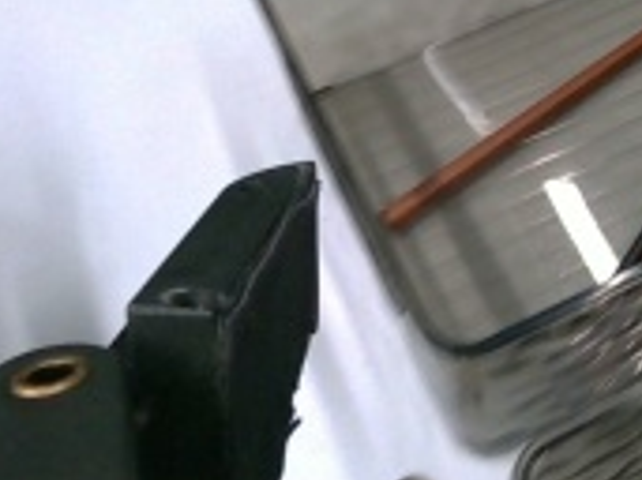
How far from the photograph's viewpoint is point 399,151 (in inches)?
11.32

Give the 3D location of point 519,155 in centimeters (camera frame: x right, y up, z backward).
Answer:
(6.9, 2.9, -27.4)

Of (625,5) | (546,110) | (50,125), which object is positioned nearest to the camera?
(546,110)

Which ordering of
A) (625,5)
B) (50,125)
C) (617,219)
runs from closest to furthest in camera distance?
(617,219) < (625,5) < (50,125)

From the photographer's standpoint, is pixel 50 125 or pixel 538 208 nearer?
pixel 538 208

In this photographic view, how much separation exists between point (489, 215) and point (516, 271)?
0.023m

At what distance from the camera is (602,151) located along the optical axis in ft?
0.876

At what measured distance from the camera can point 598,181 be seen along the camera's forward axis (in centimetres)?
26.1

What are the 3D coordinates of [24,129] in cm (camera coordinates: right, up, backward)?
(-11.3, 4.4, -33.5)

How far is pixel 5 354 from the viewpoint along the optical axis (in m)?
0.283

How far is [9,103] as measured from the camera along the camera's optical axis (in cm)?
34.5

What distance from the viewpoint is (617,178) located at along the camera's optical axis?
26.1 centimetres

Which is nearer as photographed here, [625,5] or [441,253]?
[441,253]

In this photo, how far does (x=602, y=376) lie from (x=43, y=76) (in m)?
0.255

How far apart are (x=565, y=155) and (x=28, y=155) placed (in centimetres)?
20.1

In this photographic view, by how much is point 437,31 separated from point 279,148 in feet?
0.244

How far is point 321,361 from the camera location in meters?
0.254

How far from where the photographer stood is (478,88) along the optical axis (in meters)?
0.294

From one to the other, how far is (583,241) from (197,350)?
0.674 feet

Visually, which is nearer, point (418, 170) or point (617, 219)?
point (617, 219)

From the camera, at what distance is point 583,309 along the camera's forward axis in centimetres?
16.0

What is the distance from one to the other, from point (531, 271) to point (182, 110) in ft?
0.492

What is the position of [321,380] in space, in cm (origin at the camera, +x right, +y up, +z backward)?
(0.1, -4.1, -25.2)
